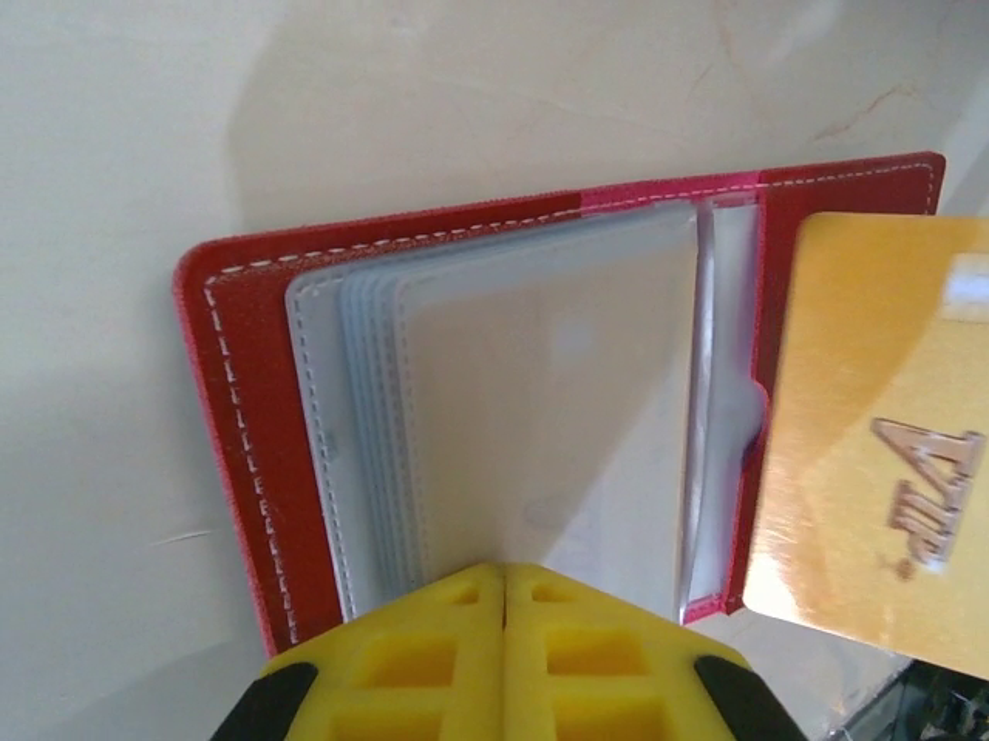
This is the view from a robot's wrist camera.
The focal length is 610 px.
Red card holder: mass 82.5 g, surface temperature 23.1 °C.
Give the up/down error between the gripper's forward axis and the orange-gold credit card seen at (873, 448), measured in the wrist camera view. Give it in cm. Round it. 1 up
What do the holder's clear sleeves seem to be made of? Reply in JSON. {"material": "plastic"}
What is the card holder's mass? 82.5 g
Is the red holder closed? No, it's open.
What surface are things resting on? They are on a smooth, off-white surface with faint marble-like veins.
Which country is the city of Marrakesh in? Marrakesh is in Morocco.
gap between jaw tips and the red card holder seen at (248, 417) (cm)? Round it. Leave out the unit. 5
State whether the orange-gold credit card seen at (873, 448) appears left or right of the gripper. right
